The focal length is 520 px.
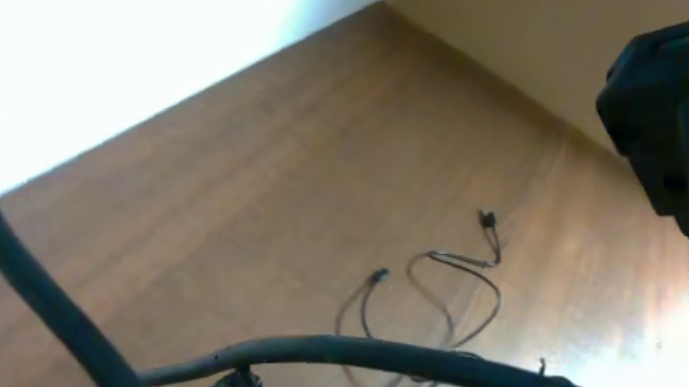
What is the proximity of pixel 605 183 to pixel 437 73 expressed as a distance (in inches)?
13.80

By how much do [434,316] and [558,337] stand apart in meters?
0.162

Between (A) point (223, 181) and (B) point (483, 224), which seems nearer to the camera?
(A) point (223, 181)

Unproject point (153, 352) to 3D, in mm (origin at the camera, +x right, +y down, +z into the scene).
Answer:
(-153, 129, 430)

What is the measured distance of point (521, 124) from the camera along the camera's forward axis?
885 mm

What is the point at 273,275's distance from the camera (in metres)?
0.516

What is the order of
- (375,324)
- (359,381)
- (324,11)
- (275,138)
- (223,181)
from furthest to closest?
(324,11), (275,138), (223,181), (375,324), (359,381)

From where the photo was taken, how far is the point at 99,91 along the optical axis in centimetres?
52.4

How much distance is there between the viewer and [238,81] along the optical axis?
707mm

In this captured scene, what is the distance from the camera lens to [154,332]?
0.442 meters

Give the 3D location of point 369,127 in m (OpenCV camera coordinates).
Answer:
(0.036, -0.092, 0.732)

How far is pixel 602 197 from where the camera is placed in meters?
0.813

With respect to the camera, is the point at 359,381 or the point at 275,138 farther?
the point at 275,138

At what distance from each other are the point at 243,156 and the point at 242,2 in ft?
0.606

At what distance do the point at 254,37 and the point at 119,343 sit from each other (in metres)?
0.434

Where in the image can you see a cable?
[377,354]

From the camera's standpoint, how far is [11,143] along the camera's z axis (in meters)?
0.469

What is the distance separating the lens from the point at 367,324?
0.508 meters
